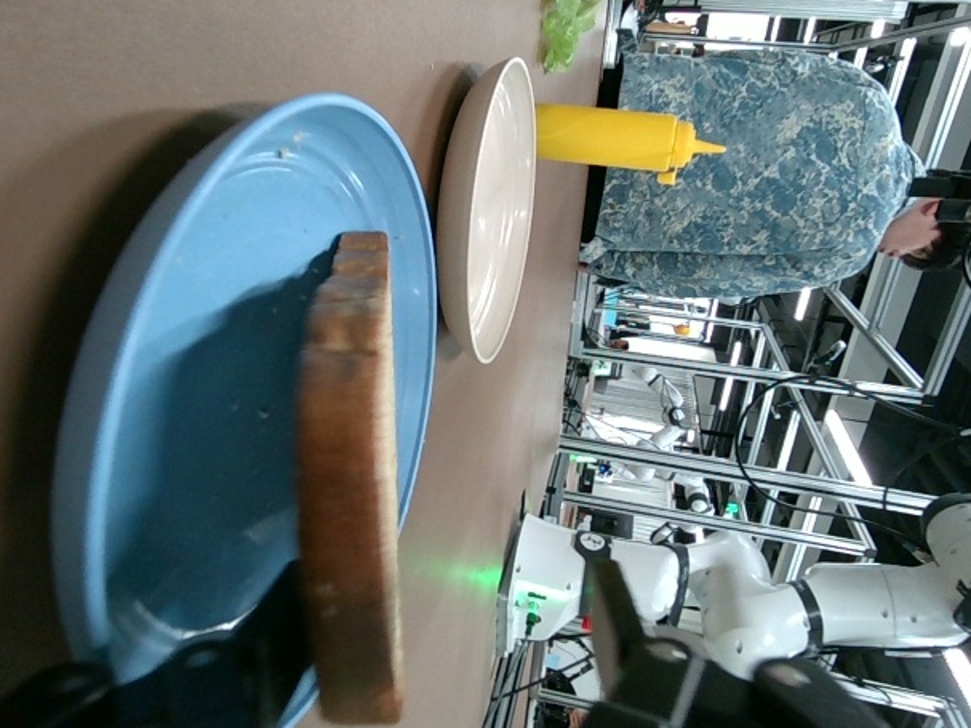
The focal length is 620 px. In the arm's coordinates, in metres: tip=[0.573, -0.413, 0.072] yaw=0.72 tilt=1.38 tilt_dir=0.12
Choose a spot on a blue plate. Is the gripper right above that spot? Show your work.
Blue plate: at (175, 511)
Where the gripper would land: (203, 532)
Offset right in the picture ≈ -0.005 m
Offset up in the picture ≈ 0.017 m
Picture right, in the arm's axes = (cos(yaw), sin(yaw)) = (cos(0.72), sin(0.72)) = (0.752, 0.659)
Picture up, in the arm's axes = (-sin(yaw), cos(yaw)) = (-0.659, 0.752)
Move = offset right × picture right + offset up × picture up = -0.005 × (0.752, 0.659) + 0.017 × (-0.659, 0.752) = (-0.015, 0.009) m
Goal = tip + move = (0.573, -0.413) + (-0.015, 0.009) = (0.558, -0.404) m
Distance to move = √((-0.015)² + 0.009²) = 0.017 m
Lined up (within 0.02 m)? 0.017 < 0.02, so yes
